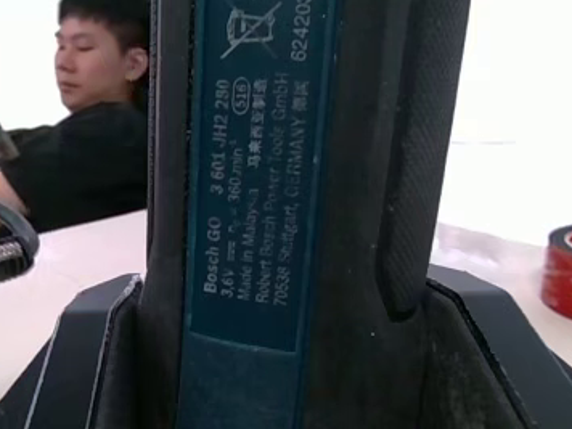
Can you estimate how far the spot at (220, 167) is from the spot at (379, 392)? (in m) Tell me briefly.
0.032 m
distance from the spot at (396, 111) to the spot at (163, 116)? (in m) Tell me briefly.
I get 0.024 m.
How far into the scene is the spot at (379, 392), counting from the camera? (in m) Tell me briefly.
It's about 0.073 m away.
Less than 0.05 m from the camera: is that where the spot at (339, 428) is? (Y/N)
N
